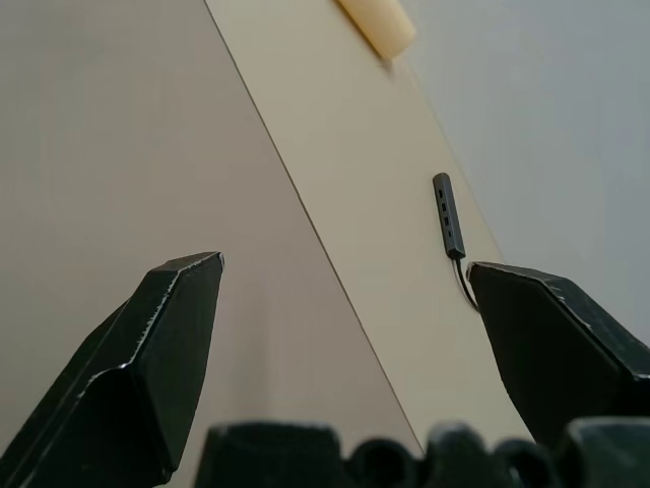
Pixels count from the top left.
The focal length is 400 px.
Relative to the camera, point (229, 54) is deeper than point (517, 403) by 19 centimetres.
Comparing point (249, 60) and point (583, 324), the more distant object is point (249, 60).
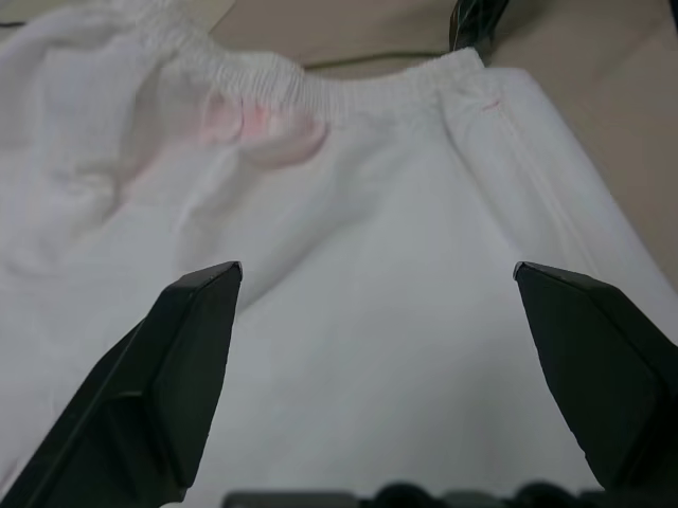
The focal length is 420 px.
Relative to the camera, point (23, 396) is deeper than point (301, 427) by 2 centimetres.
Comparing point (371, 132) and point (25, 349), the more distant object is point (371, 132).
